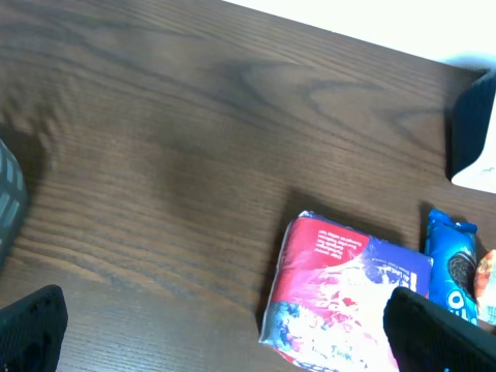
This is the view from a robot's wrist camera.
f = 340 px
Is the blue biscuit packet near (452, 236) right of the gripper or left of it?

right

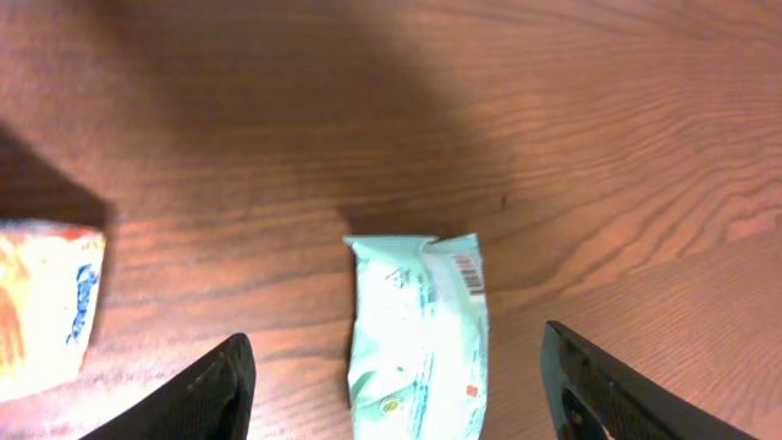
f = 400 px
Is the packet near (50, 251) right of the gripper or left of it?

left

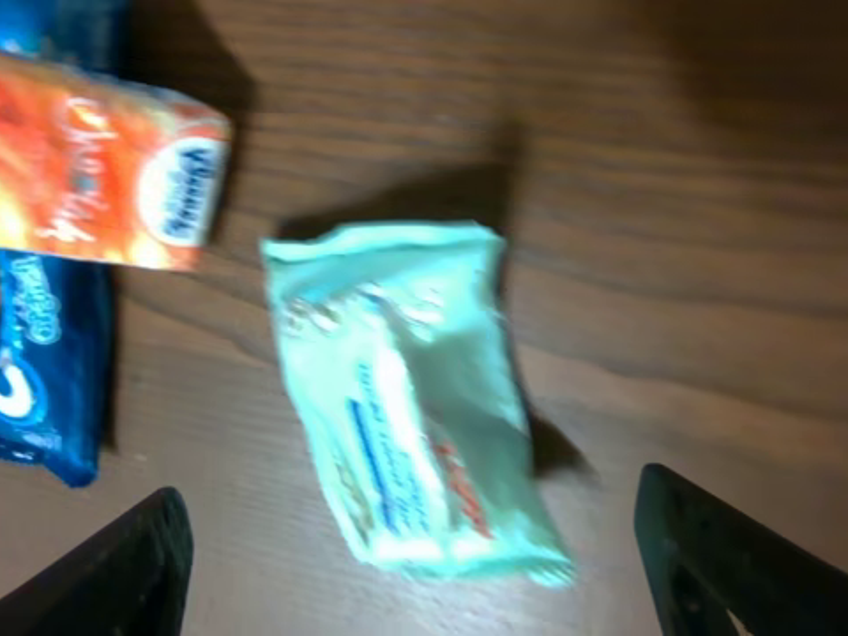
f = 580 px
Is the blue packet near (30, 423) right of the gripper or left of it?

left

